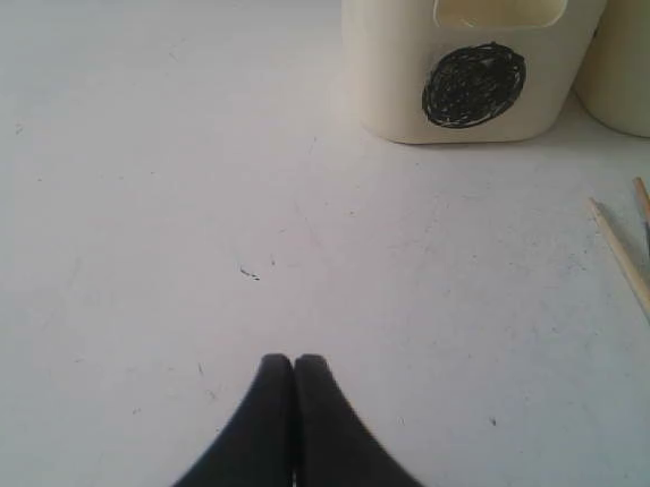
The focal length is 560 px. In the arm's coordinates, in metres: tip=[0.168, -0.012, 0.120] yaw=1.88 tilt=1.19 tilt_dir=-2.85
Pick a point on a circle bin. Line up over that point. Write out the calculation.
Circle bin: pixel (473, 79)
Where the gripper would land: below the image
Gap right in the image ≈ 0.126 m
Gap up in the image ≈ 0.286 m
Image right, in the arm's axes = (cos(yaw), sin(yaw)) = (cos(1.88), sin(1.88)) = (-0.304, 0.953)
Image up, in the arm's axes = (-sin(yaw), cos(yaw)) = (-0.953, -0.304)
Move = gap right * image right + gap up * image up = 0.126 * (-0.304, 0.953) + 0.286 * (-0.953, -0.304) = (-0.311, 0.033) m
New position = tip + move = (0.168, -0.012) + (-0.311, 0.033) = (-0.143, 0.021) m
Distance to move = sqrt((-0.311)^2 + 0.033^2) = 0.313 m
Lined up before moving (within 0.02 m)? 0.313 >= 0.02, so no
